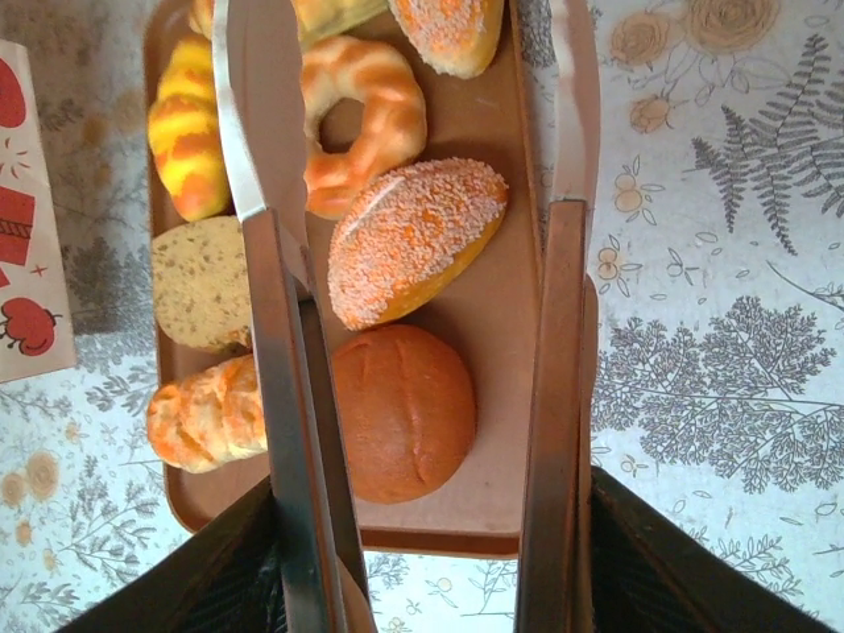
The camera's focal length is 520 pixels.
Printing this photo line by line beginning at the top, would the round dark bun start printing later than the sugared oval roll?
yes
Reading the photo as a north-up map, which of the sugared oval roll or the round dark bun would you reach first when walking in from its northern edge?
the sugared oval roll
